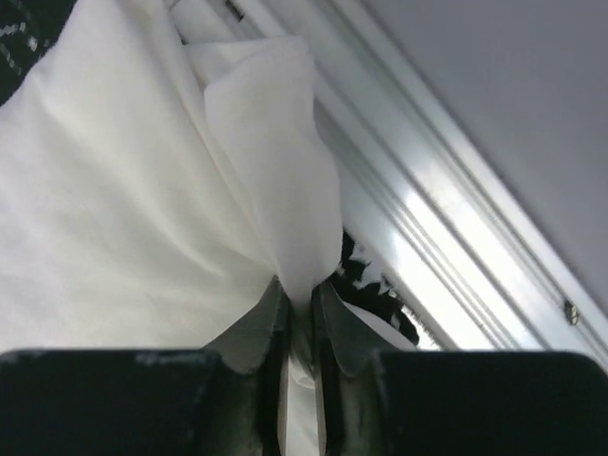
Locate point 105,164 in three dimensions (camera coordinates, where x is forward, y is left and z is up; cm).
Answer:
(15.2, 7.7, 2.5)

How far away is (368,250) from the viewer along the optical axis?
177 millimetres

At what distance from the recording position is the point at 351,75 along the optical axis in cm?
16.4

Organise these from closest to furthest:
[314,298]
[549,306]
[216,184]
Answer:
[314,298] → [216,184] → [549,306]

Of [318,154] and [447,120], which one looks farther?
[447,120]

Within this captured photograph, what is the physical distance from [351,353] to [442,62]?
134 mm

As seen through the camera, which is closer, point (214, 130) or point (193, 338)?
point (214, 130)

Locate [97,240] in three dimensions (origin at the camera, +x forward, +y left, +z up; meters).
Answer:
(0.156, 0.082, -0.005)

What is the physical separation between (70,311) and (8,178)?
0.195 feet

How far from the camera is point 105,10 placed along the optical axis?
0.139 meters

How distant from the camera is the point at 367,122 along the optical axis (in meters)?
0.167

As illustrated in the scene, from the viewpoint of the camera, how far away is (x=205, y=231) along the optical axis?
0.153 meters

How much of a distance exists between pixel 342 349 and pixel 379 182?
106 mm

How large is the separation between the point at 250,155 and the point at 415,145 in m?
0.073

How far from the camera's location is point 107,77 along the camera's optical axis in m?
0.144

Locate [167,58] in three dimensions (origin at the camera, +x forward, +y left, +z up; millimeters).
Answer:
(141, 49, 61)

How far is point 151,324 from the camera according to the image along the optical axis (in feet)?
0.524

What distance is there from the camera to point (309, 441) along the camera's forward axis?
0.145 m

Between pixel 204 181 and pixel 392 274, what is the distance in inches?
3.60

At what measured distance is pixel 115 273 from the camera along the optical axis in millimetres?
158

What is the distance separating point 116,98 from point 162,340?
3.79 inches

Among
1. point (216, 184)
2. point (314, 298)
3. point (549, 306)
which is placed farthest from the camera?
point (549, 306)
